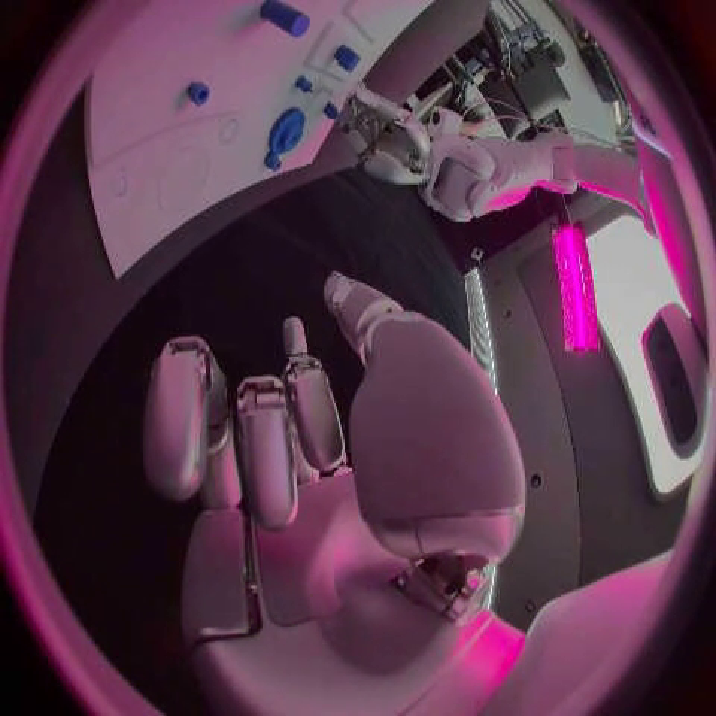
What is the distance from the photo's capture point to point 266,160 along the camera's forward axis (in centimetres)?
21.9

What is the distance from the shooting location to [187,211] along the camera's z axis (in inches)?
6.23

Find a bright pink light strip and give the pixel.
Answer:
[573, 285]

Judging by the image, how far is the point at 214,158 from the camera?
143mm
